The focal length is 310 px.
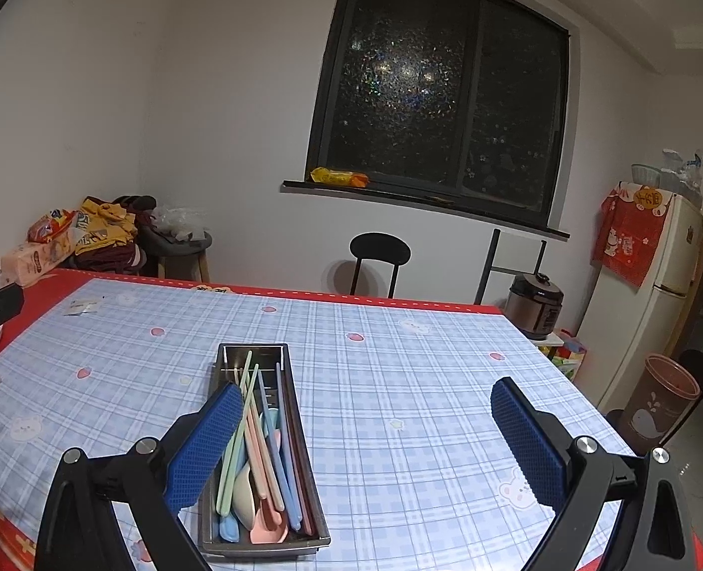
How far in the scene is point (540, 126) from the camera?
1.364 metres

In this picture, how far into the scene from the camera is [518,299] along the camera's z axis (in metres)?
1.259

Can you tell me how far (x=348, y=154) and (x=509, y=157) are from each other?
0.894 meters

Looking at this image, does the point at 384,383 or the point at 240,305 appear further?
the point at 240,305

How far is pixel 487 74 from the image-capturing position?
1241mm

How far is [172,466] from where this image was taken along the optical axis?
0.191ft

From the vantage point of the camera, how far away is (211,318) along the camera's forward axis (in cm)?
52.5

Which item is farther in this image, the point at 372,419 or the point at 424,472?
the point at 372,419

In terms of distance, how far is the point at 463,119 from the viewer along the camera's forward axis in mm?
1335

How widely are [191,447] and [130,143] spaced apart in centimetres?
151.2

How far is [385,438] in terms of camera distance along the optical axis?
1.074ft

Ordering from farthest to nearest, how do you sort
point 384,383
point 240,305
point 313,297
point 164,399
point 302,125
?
point 302,125
point 313,297
point 240,305
point 384,383
point 164,399

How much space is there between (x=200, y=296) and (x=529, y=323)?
130.1 centimetres

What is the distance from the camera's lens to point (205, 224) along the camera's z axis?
1.275 m

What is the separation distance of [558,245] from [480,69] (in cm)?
108.8

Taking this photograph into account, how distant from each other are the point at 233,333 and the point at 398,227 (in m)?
1.049

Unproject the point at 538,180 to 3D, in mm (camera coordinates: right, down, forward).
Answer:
(1092, -628, 1502)

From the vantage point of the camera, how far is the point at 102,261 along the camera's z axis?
0.709m

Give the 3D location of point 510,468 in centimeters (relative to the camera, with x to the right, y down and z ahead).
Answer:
(18.6, 21.6, 28.0)

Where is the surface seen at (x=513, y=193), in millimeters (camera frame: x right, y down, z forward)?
(910, -529, 1517)

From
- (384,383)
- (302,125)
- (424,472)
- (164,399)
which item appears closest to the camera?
(424,472)

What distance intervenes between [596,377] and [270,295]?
182.9cm
